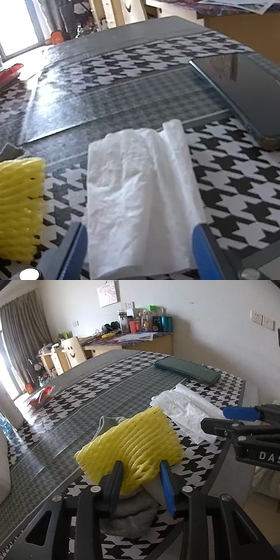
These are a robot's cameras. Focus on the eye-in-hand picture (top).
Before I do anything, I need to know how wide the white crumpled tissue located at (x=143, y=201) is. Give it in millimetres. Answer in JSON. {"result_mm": 73}
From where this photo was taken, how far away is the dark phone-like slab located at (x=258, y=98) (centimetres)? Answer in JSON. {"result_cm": 19.9}
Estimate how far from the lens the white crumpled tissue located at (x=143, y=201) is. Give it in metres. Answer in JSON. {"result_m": 0.146}
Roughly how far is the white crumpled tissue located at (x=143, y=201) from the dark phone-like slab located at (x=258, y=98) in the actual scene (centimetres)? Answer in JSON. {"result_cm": 14.6}
